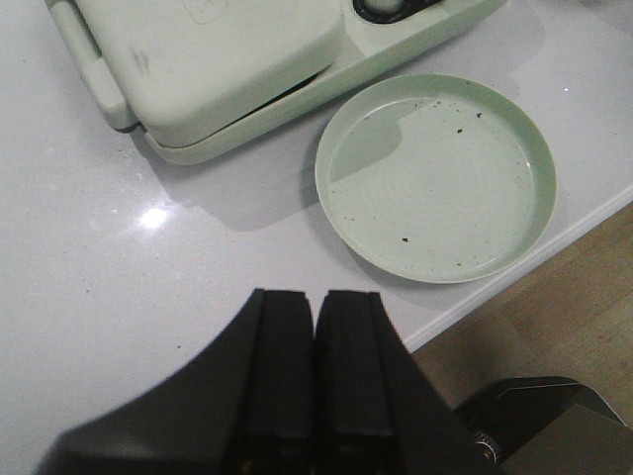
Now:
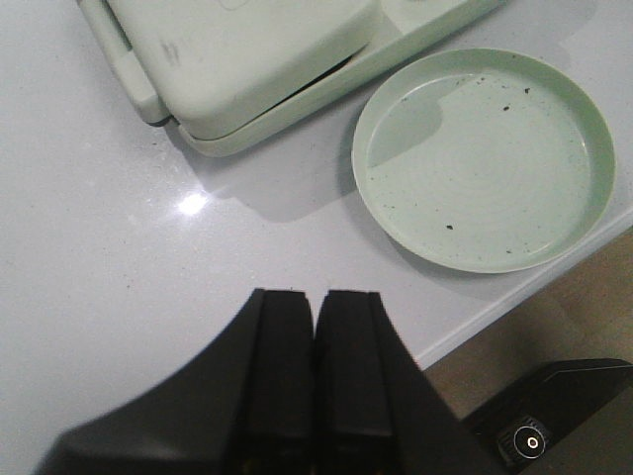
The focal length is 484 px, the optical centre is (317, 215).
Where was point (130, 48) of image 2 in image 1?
[99, 56]
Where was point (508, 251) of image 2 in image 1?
[459, 264]
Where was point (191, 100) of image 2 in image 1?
[159, 108]
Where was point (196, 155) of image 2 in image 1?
[162, 163]
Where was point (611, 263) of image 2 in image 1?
[560, 285]
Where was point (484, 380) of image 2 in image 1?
hidden
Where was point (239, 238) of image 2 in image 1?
[202, 246]
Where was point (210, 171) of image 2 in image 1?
[175, 179]
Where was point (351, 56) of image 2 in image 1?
[316, 75]
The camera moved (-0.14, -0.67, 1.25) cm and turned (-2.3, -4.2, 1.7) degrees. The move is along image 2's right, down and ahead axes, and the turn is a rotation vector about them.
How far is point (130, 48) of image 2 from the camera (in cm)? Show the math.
Same point in image 1: (99, 56)
Lens distortion: small
Without the rotation = (99, 56) rotated by (2.3, 4.2, -1.7) degrees = (133, 45)
Disparity in x = 133 - 130 = 3 px, too small to triangulate
Depth by eye ≈ 35.8 cm
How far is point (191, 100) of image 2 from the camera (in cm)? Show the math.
Same point in image 1: (159, 108)
Lens distortion: small
Without the rotation = (159, 108) rotated by (2.3, 4.2, -1.7) degrees = (193, 94)
Disparity in y = 94 - 100 = -6 px, too small to triangulate
Depth by eye ≈ 31.6 cm
